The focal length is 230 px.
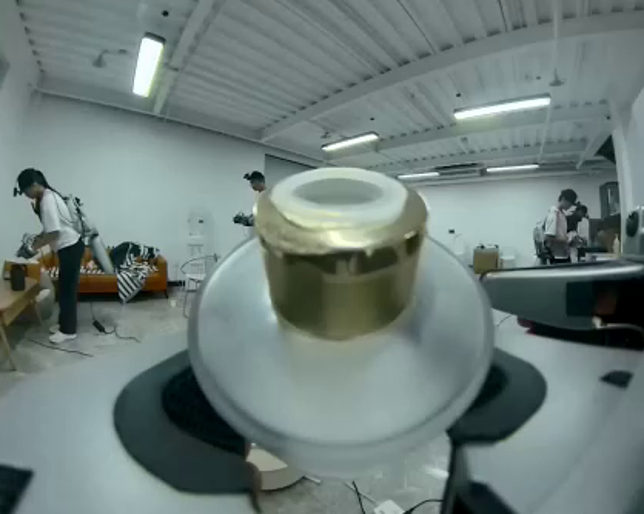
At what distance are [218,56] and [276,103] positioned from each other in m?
1.155

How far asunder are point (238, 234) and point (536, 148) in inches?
238.33

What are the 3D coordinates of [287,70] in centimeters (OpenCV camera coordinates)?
(-39.8, -199.4, 198.0)

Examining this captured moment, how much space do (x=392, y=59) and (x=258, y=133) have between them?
274.8cm

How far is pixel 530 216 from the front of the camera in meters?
4.457

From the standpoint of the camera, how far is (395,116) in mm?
2959

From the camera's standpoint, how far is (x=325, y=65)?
6.188 feet

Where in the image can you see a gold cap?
[341, 263]

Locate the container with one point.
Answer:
[341,345]

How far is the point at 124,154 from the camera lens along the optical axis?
245.0 cm

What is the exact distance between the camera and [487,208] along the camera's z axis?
201.37 inches

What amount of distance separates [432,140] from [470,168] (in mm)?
2118

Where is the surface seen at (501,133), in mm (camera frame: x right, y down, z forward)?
(3178, -2037, 3042)

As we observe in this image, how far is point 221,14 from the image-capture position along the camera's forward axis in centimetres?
115.7

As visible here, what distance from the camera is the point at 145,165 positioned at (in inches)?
105.98

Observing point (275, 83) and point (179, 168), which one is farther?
point (179, 168)

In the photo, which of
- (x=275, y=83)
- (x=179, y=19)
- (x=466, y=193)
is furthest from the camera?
(x=466, y=193)

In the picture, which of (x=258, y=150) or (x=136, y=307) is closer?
(x=136, y=307)

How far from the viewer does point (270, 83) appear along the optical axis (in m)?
2.251
